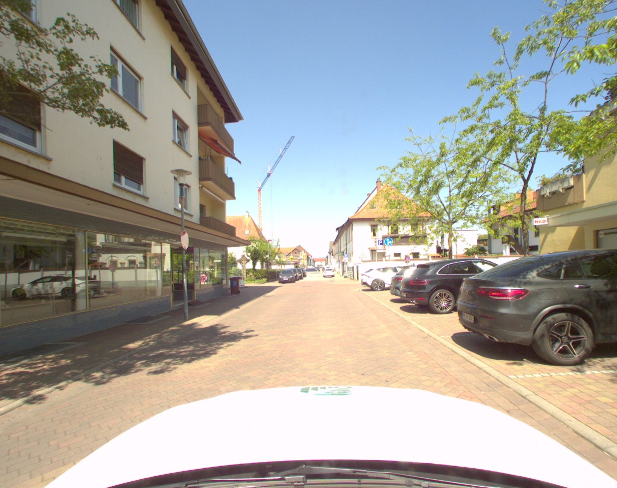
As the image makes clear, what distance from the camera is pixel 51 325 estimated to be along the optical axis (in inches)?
291

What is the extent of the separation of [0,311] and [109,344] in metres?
1.91

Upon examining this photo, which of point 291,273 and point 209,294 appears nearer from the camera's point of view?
point 209,294

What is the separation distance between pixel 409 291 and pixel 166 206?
9917mm

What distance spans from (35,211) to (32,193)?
921 mm

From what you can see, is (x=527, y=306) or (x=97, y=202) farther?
(x=97, y=202)

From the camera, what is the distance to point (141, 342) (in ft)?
23.2

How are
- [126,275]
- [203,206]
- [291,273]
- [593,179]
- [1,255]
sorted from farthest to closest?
1. [291,273]
2. [203,206]
3. [593,179]
4. [126,275]
5. [1,255]

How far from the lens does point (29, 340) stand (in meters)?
6.79

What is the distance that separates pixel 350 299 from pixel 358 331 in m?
8.09

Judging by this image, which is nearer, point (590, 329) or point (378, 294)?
point (590, 329)

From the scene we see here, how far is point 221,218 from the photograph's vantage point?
21149 millimetres

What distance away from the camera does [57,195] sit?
656 centimetres

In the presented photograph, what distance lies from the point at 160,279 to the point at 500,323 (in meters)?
11.7

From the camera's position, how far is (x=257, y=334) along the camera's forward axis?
24.4ft

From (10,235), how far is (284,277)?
28173 mm

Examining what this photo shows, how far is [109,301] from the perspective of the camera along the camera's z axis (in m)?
10.8

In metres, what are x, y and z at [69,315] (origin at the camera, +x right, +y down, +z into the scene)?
(-5.80, 1.74, 7.95)

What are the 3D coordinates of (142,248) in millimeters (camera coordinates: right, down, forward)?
(-5862, 196, 11636)

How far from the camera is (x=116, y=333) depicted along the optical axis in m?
8.16

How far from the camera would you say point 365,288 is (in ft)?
70.7

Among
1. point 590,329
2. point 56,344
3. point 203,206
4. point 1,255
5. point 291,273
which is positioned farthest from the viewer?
point 291,273

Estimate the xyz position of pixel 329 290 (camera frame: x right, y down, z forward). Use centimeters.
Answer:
(147, 315, 2173)
